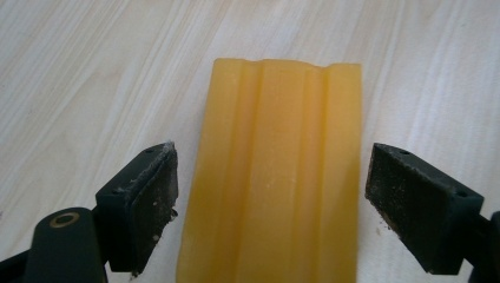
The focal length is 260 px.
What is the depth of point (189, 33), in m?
0.172
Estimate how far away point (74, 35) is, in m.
0.185
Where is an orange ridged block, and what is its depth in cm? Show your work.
Location: (271, 224)
Opposite edges: (195, 170), (357, 176)
Size in the image = √((357 − 195)² + (176 − 170)²) = 162 px
Actual size ≈ 7.0 cm
Distance from the camera = focal length × actual size / size in the image = 260 × 7.0 / 162 = 11.2 cm
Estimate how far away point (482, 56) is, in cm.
14.2
